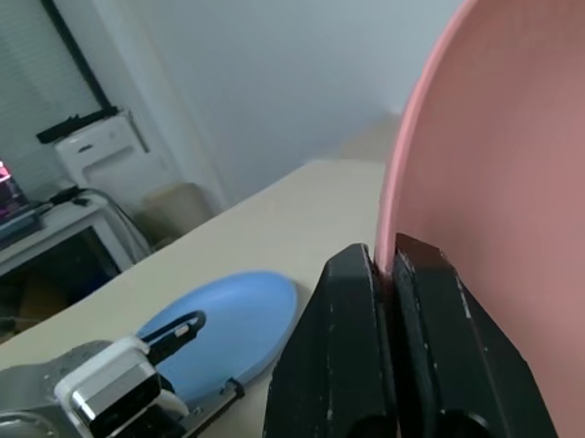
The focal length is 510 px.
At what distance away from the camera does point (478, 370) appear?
61mm

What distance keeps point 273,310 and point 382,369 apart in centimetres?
46.7

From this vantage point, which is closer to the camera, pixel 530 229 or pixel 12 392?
pixel 530 229

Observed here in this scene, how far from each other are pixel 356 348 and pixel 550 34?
4.13 inches

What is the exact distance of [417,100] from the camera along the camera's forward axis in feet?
0.291

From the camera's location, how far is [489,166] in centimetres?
11.8

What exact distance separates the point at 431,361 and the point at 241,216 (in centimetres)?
79.5

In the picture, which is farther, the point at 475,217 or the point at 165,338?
the point at 165,338

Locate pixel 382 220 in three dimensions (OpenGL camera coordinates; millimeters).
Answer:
(16, 0, -87)

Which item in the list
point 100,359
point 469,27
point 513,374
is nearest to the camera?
point 513,374

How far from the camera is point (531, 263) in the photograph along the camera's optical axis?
4.74 inches

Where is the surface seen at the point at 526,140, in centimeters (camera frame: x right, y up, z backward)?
(5.9, 2.0, -12.4)

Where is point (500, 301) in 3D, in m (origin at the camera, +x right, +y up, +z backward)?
(0.049, -0.019, -0.114)

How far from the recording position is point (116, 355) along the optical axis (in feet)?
0.901

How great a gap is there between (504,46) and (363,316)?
3.24 inches

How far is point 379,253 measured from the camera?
3.34 inches

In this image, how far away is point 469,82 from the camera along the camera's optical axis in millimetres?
112

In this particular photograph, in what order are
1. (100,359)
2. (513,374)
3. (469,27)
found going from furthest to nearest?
(100,359)
(469,27)
(513,374)

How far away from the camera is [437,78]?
102 mm

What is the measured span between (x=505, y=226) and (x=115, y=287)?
0.764 metres

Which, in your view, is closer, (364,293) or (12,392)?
(364,293)

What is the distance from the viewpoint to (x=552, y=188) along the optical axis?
126mm

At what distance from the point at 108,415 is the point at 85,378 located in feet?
0.076
